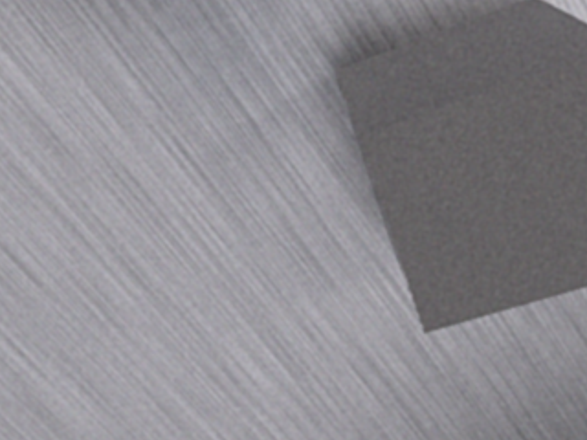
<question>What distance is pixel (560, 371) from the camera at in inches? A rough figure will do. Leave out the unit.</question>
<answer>8</answer>
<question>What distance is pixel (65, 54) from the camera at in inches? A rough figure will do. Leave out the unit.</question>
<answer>7</answer>
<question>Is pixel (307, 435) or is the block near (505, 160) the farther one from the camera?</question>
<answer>pixel (307, 435)</answer>
